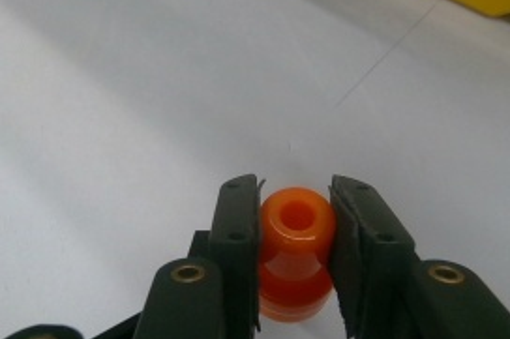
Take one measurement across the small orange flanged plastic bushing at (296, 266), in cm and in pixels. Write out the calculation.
True size ~ 3.6 cm
Edge pixels: (294, 321), (299, 188)
Apparent size = sqrt((299 - 294)**2 + (321 - 188)**2) = 133 px
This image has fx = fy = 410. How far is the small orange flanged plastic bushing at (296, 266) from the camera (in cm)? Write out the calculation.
Depth = focal length * true size / apparent size = 410 * 3.6 / 133 = 11.1 cm
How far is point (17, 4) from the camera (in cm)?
20.9
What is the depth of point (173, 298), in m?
0.066
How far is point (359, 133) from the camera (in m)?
0.167
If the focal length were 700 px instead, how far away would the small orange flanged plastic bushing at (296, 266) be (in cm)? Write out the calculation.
Depth = focal length * true size / apparent size = 700 * 3.6 / 133 = 18.9 cm
